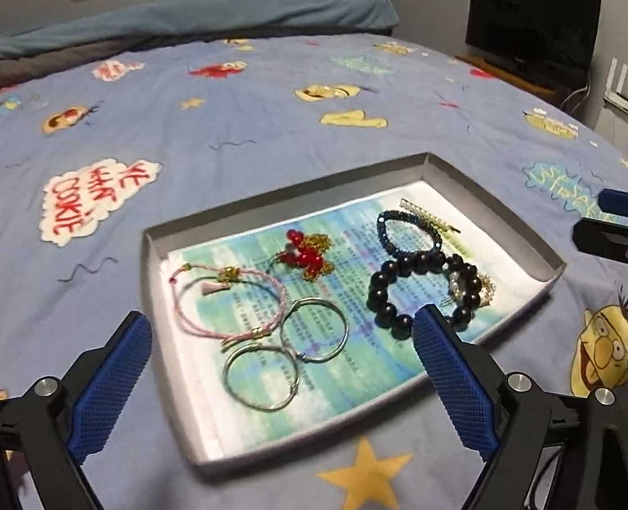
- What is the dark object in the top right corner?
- It is a TV with a dark screen.
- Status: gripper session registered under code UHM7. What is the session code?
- The session code is UHM7.
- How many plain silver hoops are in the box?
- There are two plain silver hoops.
- Estimate how far from the lens the blue cartoon-print cover @ (228, 117) is. A rough figure will do.
- 48 centimetres or so.
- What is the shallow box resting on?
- The box is resting on a blue cartoon-print bed cover.
- Find which of the red bead charm @ (303, 254) and the spot at pixel (85, 384) lies farther from the camera.
- The red bead charm @ (303, 254), it's more distant.
- Work out how much farther the TV @ (532, 16) lies from the camera than the shallow grey box lid @ (494, 204) does. A rough figure will do.
- I'd say 75 centimetres.
